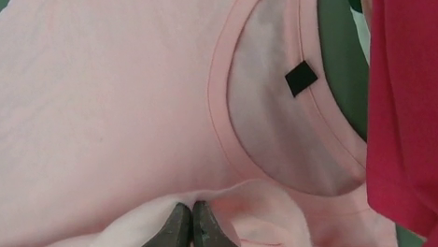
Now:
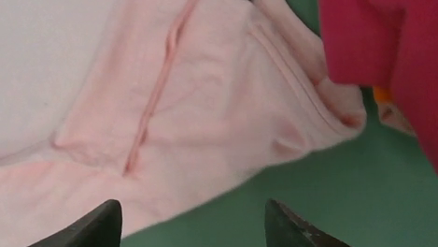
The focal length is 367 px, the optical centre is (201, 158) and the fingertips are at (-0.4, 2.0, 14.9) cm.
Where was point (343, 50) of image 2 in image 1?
[384, 194]
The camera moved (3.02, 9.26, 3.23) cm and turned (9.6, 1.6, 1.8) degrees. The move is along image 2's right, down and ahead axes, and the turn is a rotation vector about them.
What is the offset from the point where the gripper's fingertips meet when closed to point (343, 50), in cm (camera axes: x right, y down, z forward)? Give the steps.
Match in image 1: (384, 194)
Lens distortion: small
With the camera's turn undone = (384, 194) rotated by (-9.6, -1.6, -1.8) degrees = (379, 251)
Disparity in y = 251 - 50 = 201 px
Pixels from centre = 251 - 158 = 93 px
Depth = (focal length * move down - pixels from centre * move ahead) / disparity = (367 * 9.26 - 93 * 3.23) / 201 = (3398.42 - 300.39) / 201 = 3098.03 / 201 = 15.4 cm
Right of the camera = (x - centre x) * depth / focal length = (343 - 201) * 15.4 / 367 = 6.0 cm
Down from the camera = (y - centre y) * depth / focal length = (50 - 158) * 15.4 / 367 = -4.5 cm
From the fingertips = (right, down, depth) - fingertips = (6.0, -4.5, 15.4) - (-0.4, 2.0, 14.9) = (6.4, -6.5, 0.5) cm
Is that point where the fingertips would close? no
